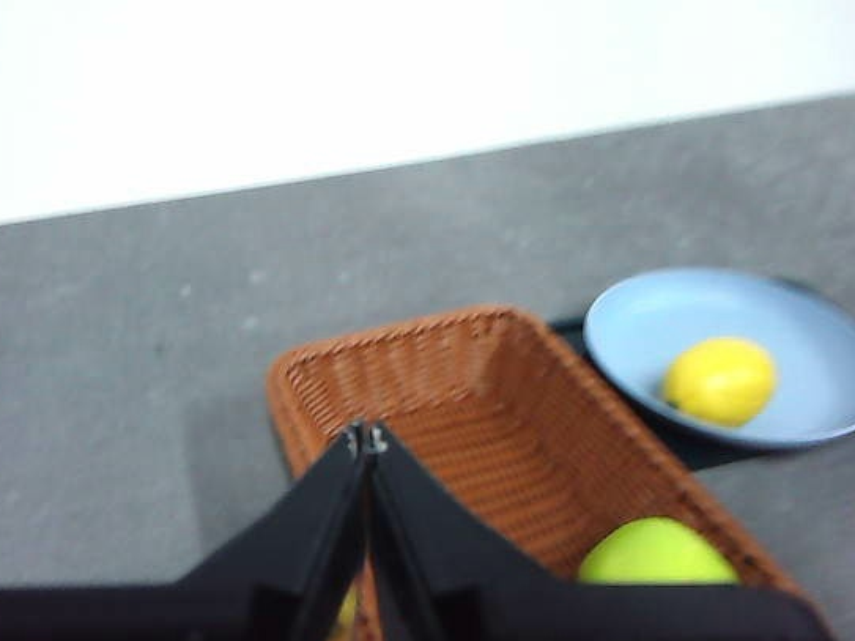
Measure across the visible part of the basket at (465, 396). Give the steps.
Physical size ≈ 26.1 cm
Edges: (297, 349), (729, 515)
Size in the image = √((729 - 297)² + (515 - 349)²) = 463 px
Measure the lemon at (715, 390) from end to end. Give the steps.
Physical size ≈ 6.4 cm
Edges: (701, 422), (739, 338)
Size in the image = √((739 - 701)² + (422 - 338)²) = 92 px
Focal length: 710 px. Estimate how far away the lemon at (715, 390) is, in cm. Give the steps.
Depth = focal length × physical size / size in the image = 710 × 6.4 / 92 = 49.4 cm
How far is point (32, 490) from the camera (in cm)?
45.3
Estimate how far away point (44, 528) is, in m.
0.428
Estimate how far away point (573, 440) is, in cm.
43.9
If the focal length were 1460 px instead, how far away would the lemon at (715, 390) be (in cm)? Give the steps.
Depth = focal length × physical size / size in the image = 1460 × 6.4 / 92 = 101.6 cm
